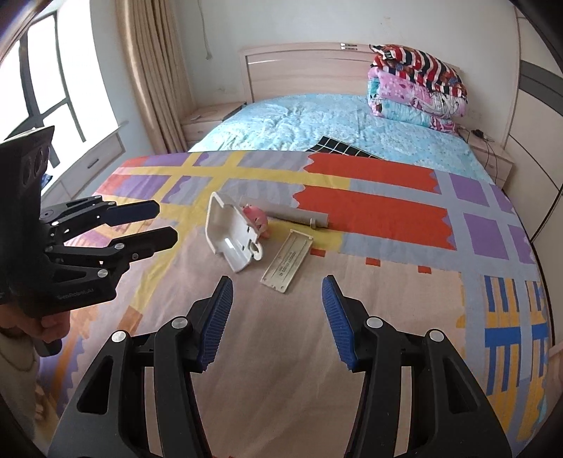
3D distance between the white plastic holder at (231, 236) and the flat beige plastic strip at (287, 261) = 0.05 m.
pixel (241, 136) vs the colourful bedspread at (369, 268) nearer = The colourful bedspread at (369, 268).
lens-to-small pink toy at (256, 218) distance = 0.16 m.
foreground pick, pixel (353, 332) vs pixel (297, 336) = Pixel (353, 332).
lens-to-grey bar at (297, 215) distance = 0.18 m.
